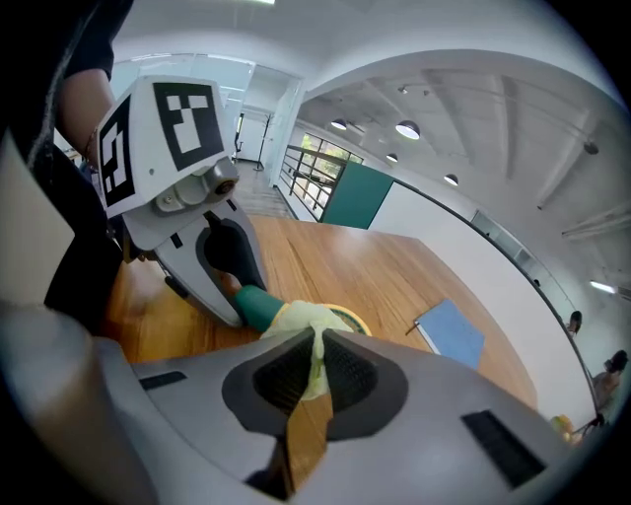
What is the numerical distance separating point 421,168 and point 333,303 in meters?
6.372

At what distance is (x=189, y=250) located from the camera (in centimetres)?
9.0

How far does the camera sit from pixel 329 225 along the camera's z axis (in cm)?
41.1

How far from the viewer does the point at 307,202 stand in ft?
7.937

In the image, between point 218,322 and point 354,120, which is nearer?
point 218,322

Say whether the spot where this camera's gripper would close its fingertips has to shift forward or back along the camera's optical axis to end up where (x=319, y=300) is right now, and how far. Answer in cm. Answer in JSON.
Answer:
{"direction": "forward", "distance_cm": 9.6}

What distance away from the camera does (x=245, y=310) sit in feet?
0.419

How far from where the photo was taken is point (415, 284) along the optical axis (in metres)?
0.335

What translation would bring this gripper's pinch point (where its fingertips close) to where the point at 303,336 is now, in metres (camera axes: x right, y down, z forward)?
(-0.004, 0.006, -0.007)

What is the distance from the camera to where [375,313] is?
8.61 inches

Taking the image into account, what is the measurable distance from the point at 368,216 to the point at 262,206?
6.074 feet

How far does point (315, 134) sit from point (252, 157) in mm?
2200

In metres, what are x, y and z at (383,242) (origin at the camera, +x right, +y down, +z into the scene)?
(0.211, -0.043, 0.466)

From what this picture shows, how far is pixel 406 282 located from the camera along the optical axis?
325 millimetres

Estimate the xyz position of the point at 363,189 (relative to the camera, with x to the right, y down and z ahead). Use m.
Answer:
(0.356, -0.522, 1.110)

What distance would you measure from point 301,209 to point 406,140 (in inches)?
194.15

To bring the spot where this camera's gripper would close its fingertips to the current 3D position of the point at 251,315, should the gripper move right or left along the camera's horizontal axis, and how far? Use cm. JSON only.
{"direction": "left", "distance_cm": 5.5}

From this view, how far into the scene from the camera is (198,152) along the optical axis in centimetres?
6.8

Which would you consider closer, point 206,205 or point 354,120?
point 206,205

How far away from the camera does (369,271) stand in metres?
0.303

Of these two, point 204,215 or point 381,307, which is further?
point 381,307

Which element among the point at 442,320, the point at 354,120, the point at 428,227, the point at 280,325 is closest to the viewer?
the point at 280,325

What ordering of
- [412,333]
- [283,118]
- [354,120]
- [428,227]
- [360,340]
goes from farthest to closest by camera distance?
[354,120], [283,118], [428,227], [412,333], [360,340]

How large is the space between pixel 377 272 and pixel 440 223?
0.610 meters

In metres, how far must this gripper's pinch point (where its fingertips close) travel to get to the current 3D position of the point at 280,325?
0.029

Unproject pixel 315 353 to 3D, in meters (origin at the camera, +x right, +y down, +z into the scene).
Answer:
(-0.003, 0.077, 0.105)

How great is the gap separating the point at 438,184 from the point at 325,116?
4387 mm
